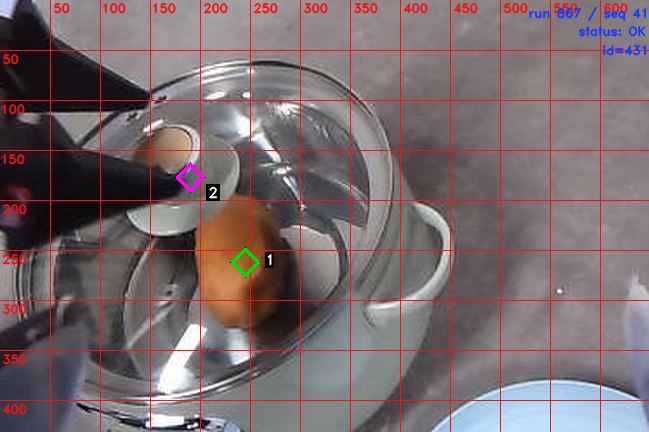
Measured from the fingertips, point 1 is 355 millimeters away.
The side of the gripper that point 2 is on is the left.
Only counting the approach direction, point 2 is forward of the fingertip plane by 306 millimeters.
